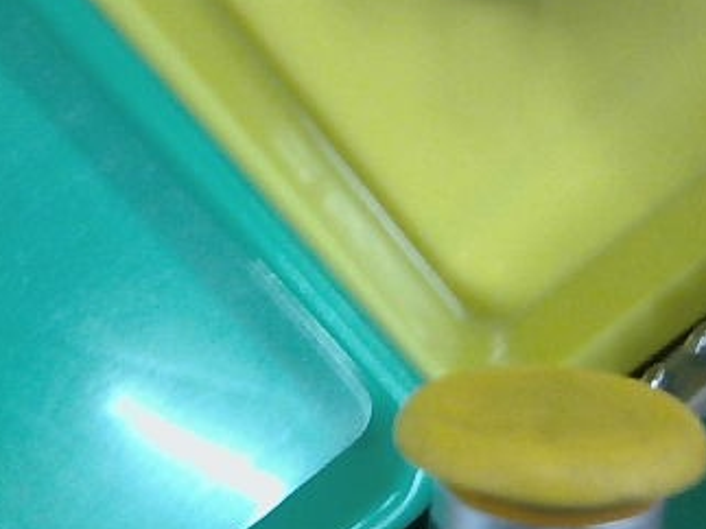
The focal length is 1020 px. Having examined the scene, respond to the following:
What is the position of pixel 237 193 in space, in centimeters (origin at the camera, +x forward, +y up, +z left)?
(26.0, 1.8, 2.9)

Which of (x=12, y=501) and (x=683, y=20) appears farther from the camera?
(x=12, y=501)

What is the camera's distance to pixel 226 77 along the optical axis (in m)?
0.27

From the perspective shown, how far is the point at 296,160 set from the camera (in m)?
0.27

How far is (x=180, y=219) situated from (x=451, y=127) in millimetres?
79

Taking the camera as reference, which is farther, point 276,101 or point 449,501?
point 276,101

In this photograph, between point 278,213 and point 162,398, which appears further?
point 162,398

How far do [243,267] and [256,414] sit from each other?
0.04 meters

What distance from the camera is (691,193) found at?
28.1 cm

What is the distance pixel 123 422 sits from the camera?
303mm

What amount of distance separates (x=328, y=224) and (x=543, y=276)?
67 millimetres

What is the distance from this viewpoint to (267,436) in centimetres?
30.1

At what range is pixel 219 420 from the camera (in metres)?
0.30

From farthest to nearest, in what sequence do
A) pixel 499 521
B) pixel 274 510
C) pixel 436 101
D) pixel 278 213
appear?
pixel 274 510 → pixel 436 101 → pixel 278 213 → pixel 499 521

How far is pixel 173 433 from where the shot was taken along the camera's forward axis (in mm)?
303

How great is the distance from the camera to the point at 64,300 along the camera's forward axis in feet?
0.97

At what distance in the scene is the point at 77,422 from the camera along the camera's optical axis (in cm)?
30.4

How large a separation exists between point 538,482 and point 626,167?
17.9cm

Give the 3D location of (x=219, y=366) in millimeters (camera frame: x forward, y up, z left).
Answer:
(297, -29, 38)

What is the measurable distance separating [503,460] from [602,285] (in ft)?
0.54

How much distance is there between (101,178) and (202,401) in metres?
0.07

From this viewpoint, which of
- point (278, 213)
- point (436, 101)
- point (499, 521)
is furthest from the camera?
point (436, 101)

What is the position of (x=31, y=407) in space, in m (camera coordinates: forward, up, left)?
(0.304, -0.041, 0.092)
